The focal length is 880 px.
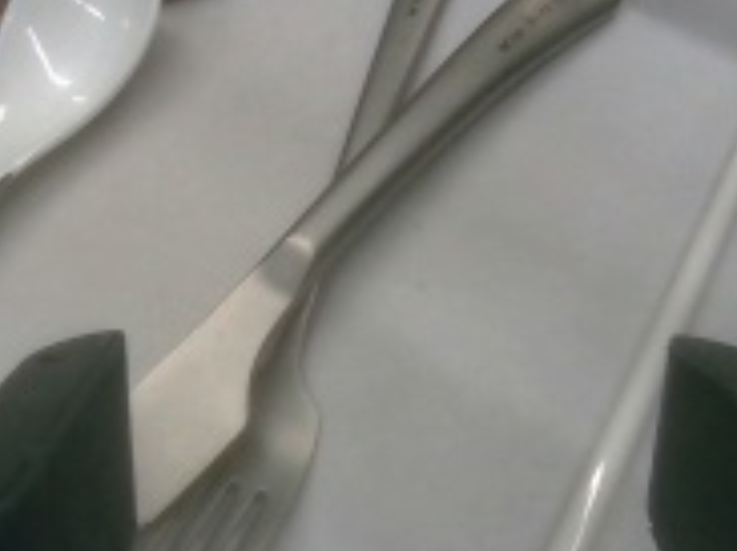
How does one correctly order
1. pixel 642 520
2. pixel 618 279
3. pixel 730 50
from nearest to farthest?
pixel 642 520
pixel 618 279
pixel 730 50

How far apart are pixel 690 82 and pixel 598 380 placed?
76mm

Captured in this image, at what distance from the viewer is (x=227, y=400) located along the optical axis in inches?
6.53

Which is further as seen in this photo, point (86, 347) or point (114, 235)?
point (114, 235)

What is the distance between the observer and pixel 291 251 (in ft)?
0.585

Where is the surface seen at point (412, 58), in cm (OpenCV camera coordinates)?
(1.0, -5.1, 21.1)

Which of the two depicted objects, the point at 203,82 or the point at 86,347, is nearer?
the point at 86,347

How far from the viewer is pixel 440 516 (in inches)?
6.44

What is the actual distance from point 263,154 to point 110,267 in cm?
4.4

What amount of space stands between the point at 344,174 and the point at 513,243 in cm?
3.9

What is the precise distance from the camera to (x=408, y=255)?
19.0 centimetres

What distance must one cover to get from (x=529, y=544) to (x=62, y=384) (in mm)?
104

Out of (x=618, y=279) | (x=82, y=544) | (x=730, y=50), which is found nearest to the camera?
(x=82, y=544)

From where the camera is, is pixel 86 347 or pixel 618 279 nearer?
pixel 86 347

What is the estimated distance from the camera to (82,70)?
208mm

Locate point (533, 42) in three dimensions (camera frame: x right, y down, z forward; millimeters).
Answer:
(37, -53, 205)

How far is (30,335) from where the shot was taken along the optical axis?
0.190m

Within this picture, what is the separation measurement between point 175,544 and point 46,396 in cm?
9.1

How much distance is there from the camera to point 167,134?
0.696 ft

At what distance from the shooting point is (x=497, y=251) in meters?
0.188

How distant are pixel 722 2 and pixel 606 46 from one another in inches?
1.16

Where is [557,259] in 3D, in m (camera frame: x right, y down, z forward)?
(0.039, -0.003, 0.186)

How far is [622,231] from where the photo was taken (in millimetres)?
188
